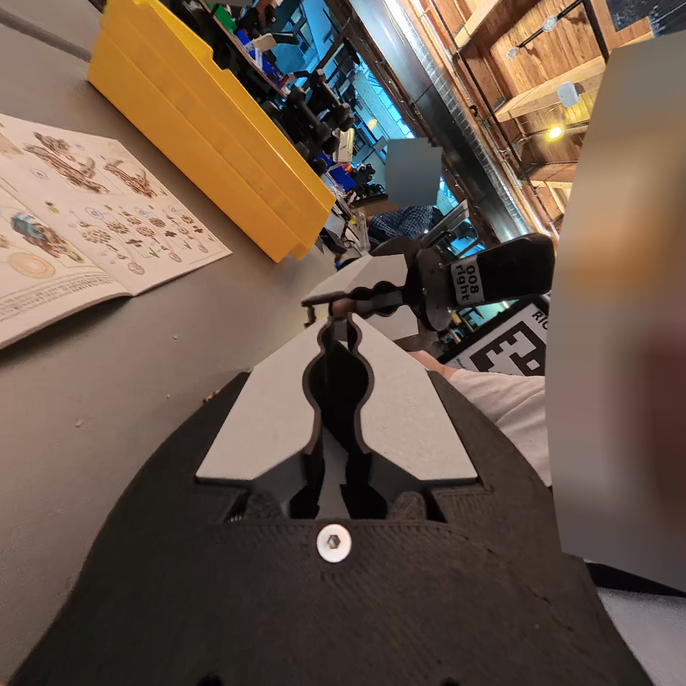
So which is further, the spot at pixel (296, 134) or the yellow plastic bin @ (204, 122)?
The spot at pixel (296, 134)
camera to the spot at pixel (579, 70) distance pls
Measure in inches.
Roughly 121.0 inches
Does the spot at pixel (213, 18) appear closer to the camera than the spot at pixel (129, 274) in this picture? (Y/N)
N
